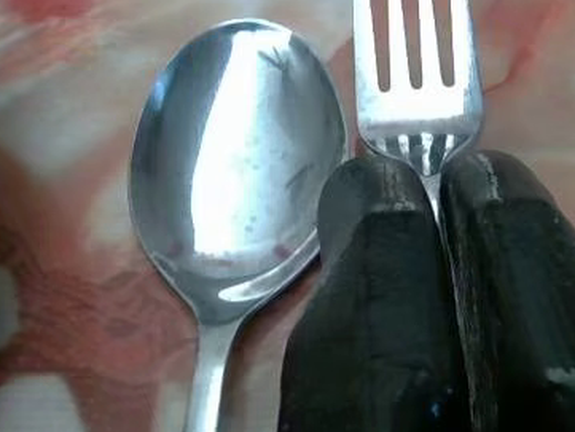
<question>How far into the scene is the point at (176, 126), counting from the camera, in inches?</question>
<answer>4.4 in</answer>
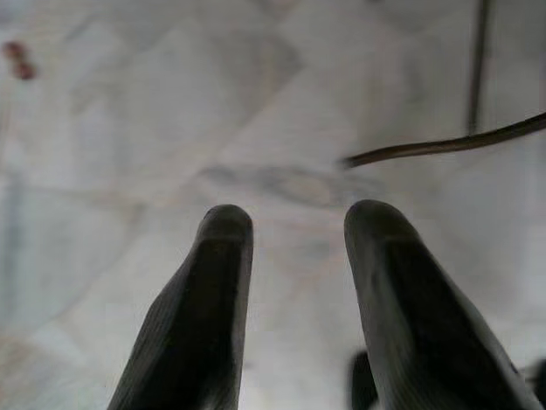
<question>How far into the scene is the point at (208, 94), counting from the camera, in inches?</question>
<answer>31.4 in</answer>
